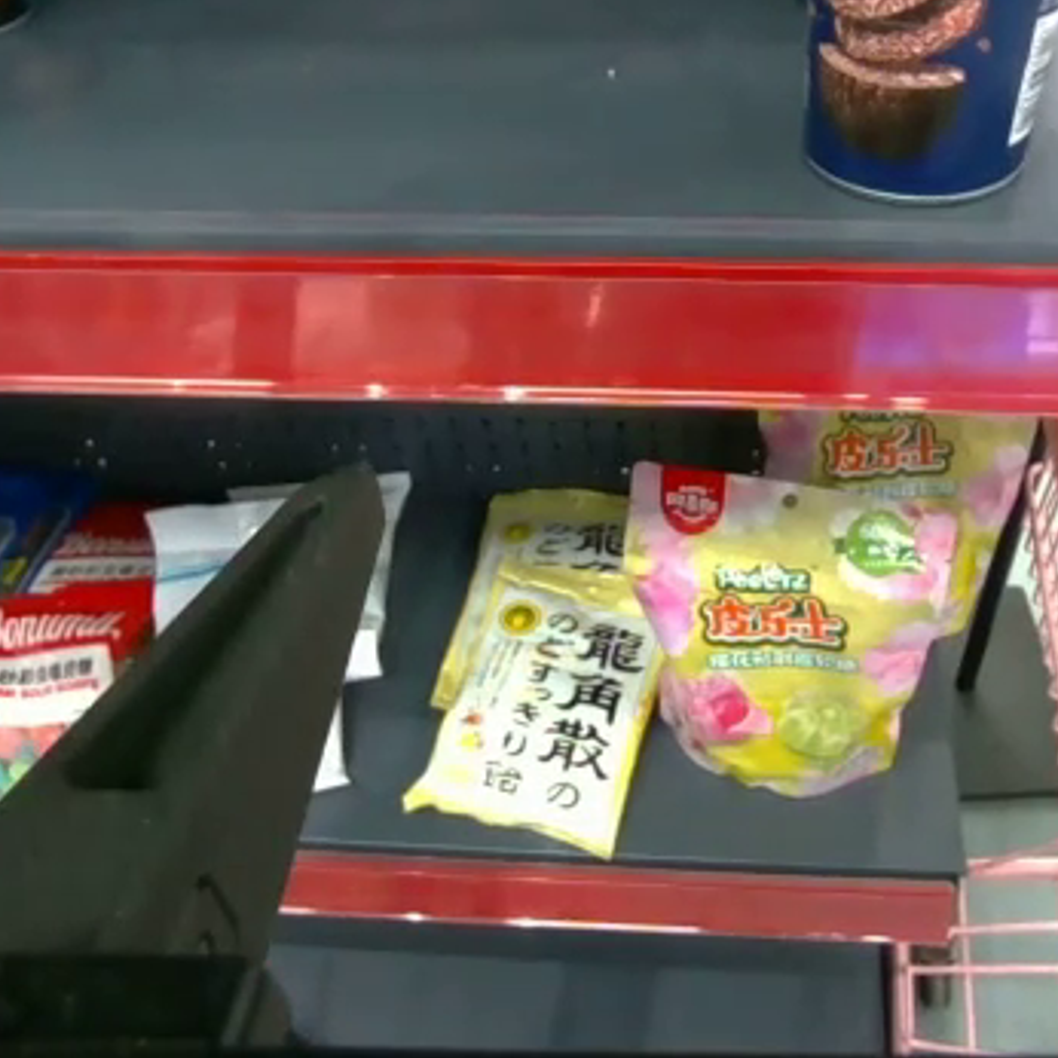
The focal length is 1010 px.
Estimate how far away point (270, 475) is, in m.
0.782
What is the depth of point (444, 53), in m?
0.364
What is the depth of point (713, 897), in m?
0.601
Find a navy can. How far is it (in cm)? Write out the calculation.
Position in the image: (928, 47)
Opposite edges: (808, 91), (1041, 91)
Apparent size = 1041 − 808 = 233 px
Actual size ≈ 6.1 cm
Depth = focal length × actual size / apparent size = 1010 × 6.1 / 233 = 26.4 cm
